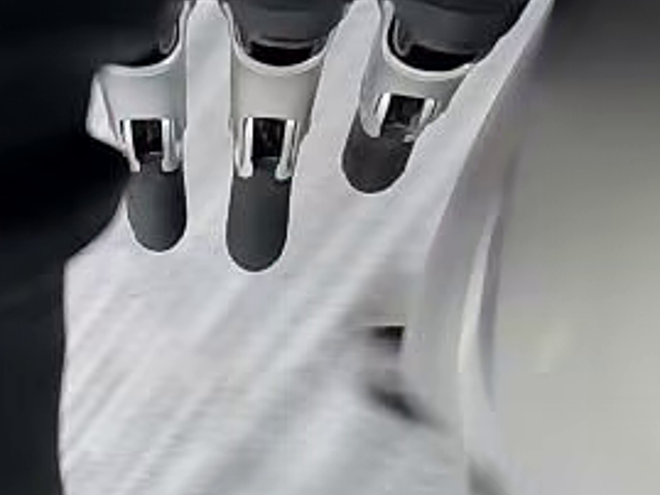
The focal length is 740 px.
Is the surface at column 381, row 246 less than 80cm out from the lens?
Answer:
yes
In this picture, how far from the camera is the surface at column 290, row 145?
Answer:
The surface at column 290, row 145 sits about 15.2cm away.
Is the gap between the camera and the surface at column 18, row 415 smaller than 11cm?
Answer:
yes
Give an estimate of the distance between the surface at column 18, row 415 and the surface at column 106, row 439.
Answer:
Close to 65.1cm.
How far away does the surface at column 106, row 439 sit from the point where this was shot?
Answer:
Estimated at 66.2cm.
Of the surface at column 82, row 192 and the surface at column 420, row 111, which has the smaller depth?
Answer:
The surface at column 82, row 192 is in front.
